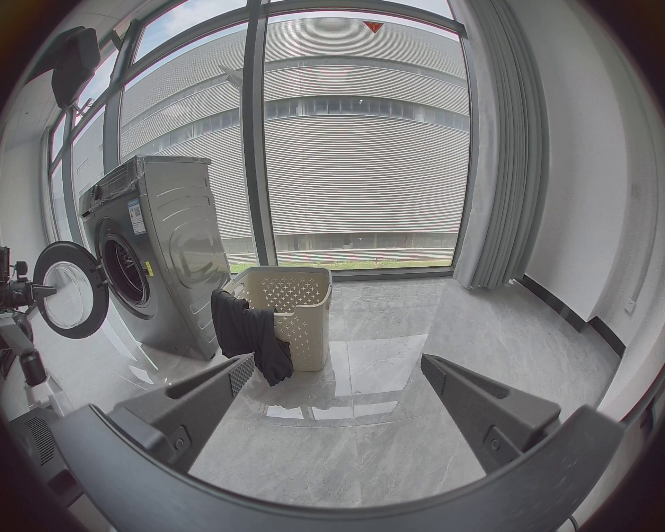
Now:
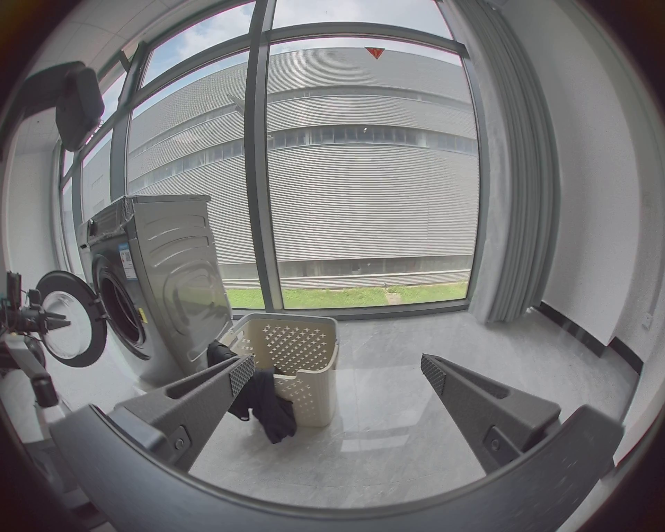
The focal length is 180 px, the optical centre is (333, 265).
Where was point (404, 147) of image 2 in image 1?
[399, 120]
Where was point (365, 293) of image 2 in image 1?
[356, 256]
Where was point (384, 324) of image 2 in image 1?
[373, 285]
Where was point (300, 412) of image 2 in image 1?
[296, 354]
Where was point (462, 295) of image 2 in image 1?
[448, 263]
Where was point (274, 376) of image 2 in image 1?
[274, 314]
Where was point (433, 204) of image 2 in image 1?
[422, 174]
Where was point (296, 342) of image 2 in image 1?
[292, 293]
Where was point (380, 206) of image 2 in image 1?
[371, 174]
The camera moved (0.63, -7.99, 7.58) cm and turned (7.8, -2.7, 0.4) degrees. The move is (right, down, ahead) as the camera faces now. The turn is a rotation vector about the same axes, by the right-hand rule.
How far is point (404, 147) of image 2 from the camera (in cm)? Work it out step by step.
Same point in image 1: (399, 120)
Lens distortion: too large to triangulate
Depth ~ 93.0 cm
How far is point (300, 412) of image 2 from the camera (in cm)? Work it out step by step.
Same point in image 1: (296, 354)
Lens distortion: too large to triangulate
Depth ~ 48.1 cm
